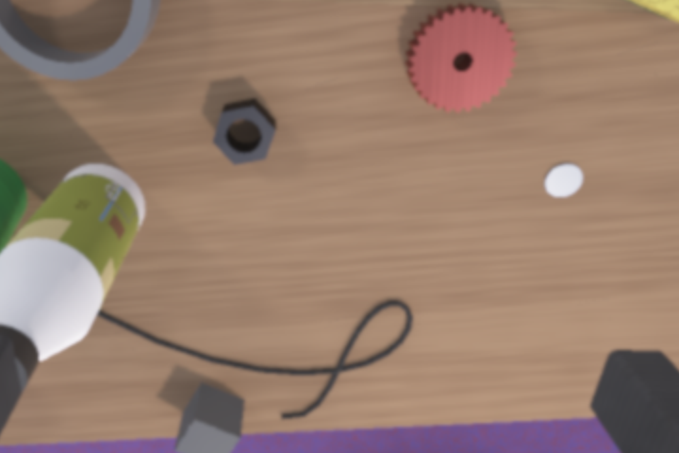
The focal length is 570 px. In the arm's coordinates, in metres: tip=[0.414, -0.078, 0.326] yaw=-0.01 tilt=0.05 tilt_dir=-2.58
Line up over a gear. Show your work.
Gear: pixel (474, 67)
Where the gripper would land: (299, 64)
Error right in the picture ≈ 0.092 m
Error up in the picture ≈ 0.007 m
Picture right, in the arm's axes = (cos(yaw), sin(yaw)) = (cos(-0.01), sin(-0.01)) = (1.000, -0.010)
Picture up, in the arm's axes = (-sin(yaw), cos(yaw)) = (0.010, 1.000)
Move = error right · picture right + error up · picture up = 0.092 · (1.000, -0.010) + 0.007 · (0.010, 1.000) = (0.092, 0.006) m
Target = tip + move = (0.414, -0.078) + (0.092, 0.006) = (0.506, -0.072) m
Length of the move = √(0.092² + 0.006²) = 0.092 m
Lined up to begin with (within 0.02 m)? 0.092 ≥ 0.02, so no
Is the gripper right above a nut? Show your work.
Nut: pixel (240, 148)
Where the gripper would land: (299, 64)
Error right in the picture ≈ -0.032 m
Error up in the picture ≈ -0.047 m
Picture right, in the arm's axes = (cos(yaw), sin(yaw)) = (cos(-0.01), sin(-0.01)) = (1.000, -0.010)
Picture up, in the arm's axes = (-sin(yaw), cos(yaw)) = (0.010, 1.000)
Move = error right · picture right + error up · picture up = -0.032 · (1.000, -0.010) + (-0.047) · (0.010, 1.000) = (-0.032, -0.047) m
Target = tip + move = (0.414, -0.078) + (-0.032, -0.047) = (0.382, -0.125) m
Length of the move = √((-0.032)² + (-0.047)²) = 0.057 m
Lined up (within 0.02 m)? 0.057 ≥ 0.02, so no
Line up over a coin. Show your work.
Coin: pixel (563, 180)
Where the gripper would land: (299, 64)
Error right in the picture ≈ 0.162 m
Error up in the picture ≈ -0.062 m
Picture right, in the arm's axes = (cos(yaw), sin(yaw)) = (cos(-0.01), sin(-0.01)) = (1.000, -0.010)
Picture up, in the arm's axes = (-sin(yaw), cos(yaw)) = (0.010, 1.000)
Move = error right · picture right + error up · picture up = 0.162 · (1.000, -0.010) + (-0.062) · (0.010, 1.000) = (0.161, -0.064) m
Target = tip + move = (0.414, -0.078) + (0.161, -0.064) = (0.575, -0.142) m
Length of the move = √(0.161² + (-0.064)²) = 0.173 m
Lined up to begin with (within 0.02 m)? 0.173 ≥ 0.02, so no
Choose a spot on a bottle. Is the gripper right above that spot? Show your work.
Bottle: pixel (61, 265)
Where the gripper would land: (299, 64)
Error right in the picture ≈ -0.106 m
Error up in the picture ≈ -0.070 m
Picture right, in the arm's axes = (cos(yaw), sin(yaw)) = (cos(-0.01), sin(-0.01)) = (1.000, -0.010)
Picture up, in the arm's axes = (-sin(yaw), cos(yaw)) = (0.010, 1.000)
Move = error right · picture right + error up · picture up = -0.106 · (1.000, -0.010) + (-0.070) · (0.010, 1.000) = (-0.107, -0.069) m
Target = tip + move = (0.414, -0.078) + (-0.107, -0.069) = (0.307, -0.147) m
Length of the move = √((-0.107)² + (-0.069)²) = 0.127 m
Lined up (within 0.02 m)? 0.127 ≥ 0.02, so no
